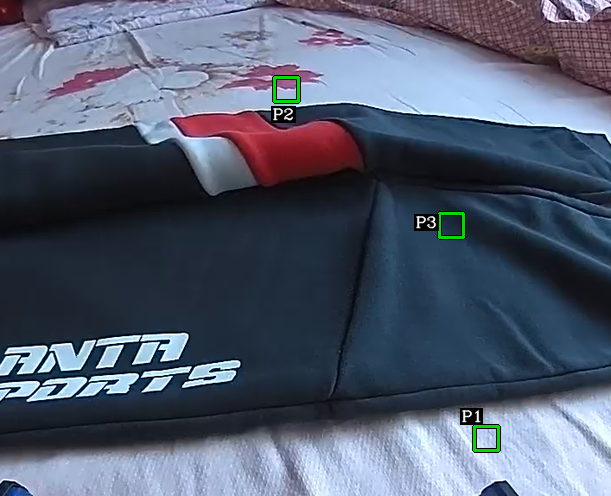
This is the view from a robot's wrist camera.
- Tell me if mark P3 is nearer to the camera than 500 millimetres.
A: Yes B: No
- A: Yes
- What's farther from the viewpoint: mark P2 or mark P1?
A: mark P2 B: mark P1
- A: mark P2
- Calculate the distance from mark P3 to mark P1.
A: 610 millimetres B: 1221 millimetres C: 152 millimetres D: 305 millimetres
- C: 152 millimetres
